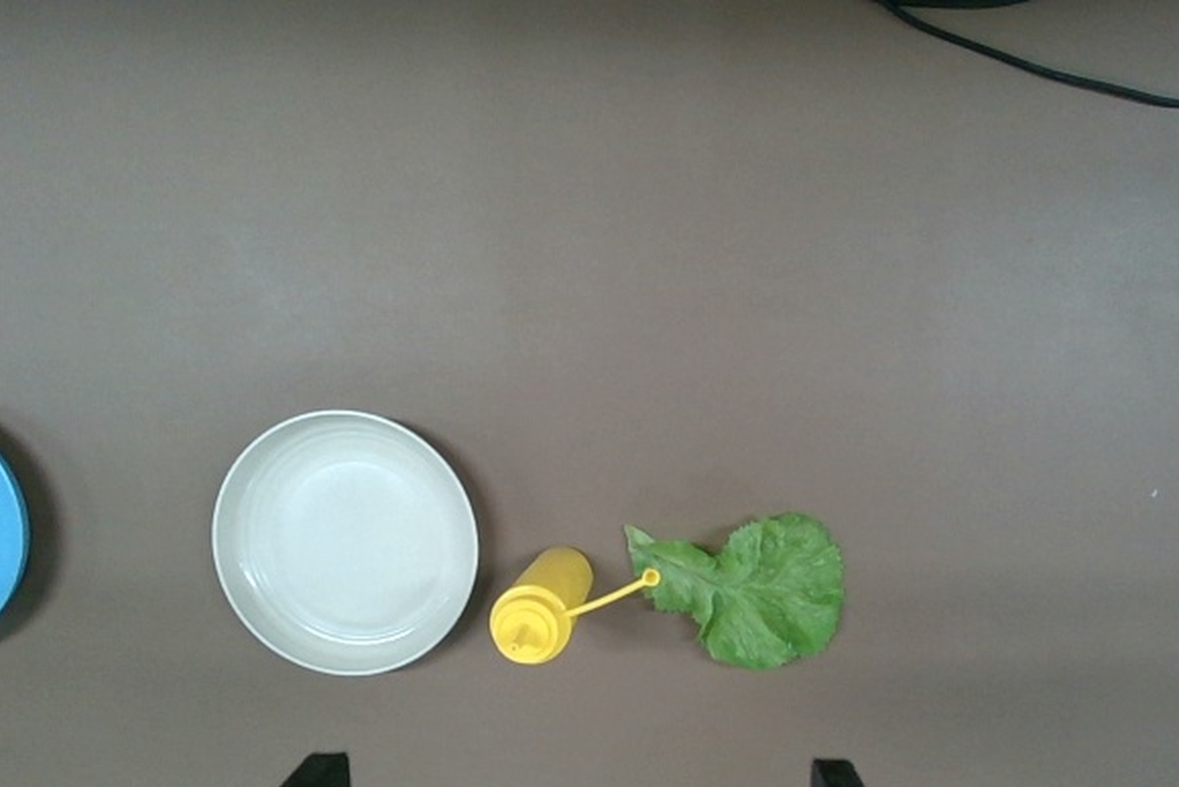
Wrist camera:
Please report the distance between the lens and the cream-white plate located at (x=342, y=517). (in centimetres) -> 59.2 centimetres.
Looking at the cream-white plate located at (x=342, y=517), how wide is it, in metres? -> 0.196 metres.
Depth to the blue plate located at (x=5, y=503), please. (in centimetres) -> 58.3 centimetres.
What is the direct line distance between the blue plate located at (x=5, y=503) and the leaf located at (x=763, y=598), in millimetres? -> 570 millimetres.
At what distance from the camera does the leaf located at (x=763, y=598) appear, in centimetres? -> 57.7 centimetres.
